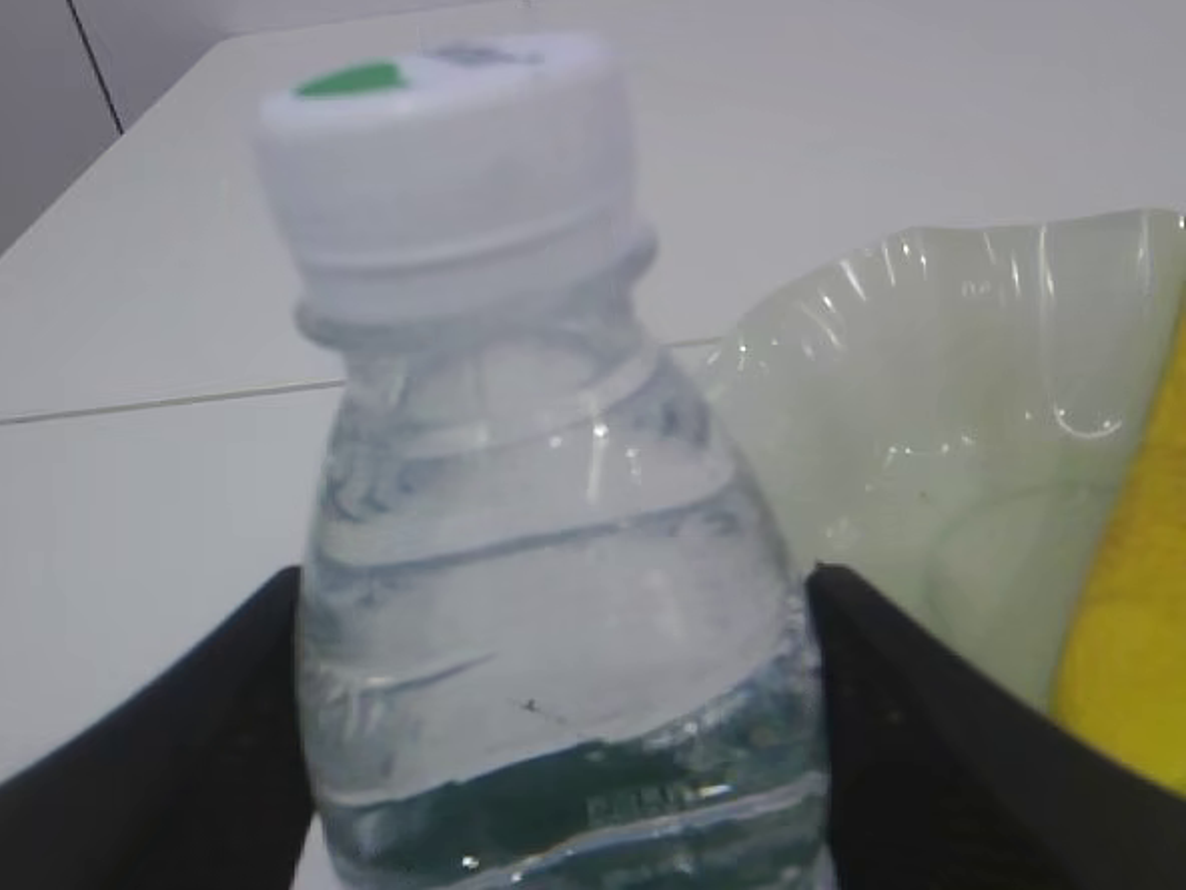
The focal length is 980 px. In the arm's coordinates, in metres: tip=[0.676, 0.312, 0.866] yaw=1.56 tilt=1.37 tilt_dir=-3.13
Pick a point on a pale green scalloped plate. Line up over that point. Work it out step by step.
Pale green scalloped plate: at (944, 452)
Going straight down, the gripper lands: below the image
Gap right in the image ≈ 0.105 m
Gap up in the image ≈ 0.150 m
Image right, in the arm's axes = (cos(yaw), sin(yaw)) = (cos(1.56), sin(1.56)) = (0.011, 1.000)
Image up, in the arm's axes = (-sin(yaw), cos(yaw)) = (-1.000, 0.011)
Move = gap right × image right + gap up × image up = 0.105 × (0.011, 1.000) + 0.150 × (-1.000, 0.011) = (-0.149, 0.107) m
Goal = tip + move = (0.676, 0.312) + (-0.149, 0.107) = (0.527, 0.419) m
Distance to move = √((-0.149)² + 0.107²) = 0.183 m
Lined up before moving (within 0.02 m)? 0.183 ≥ 0.02, so no
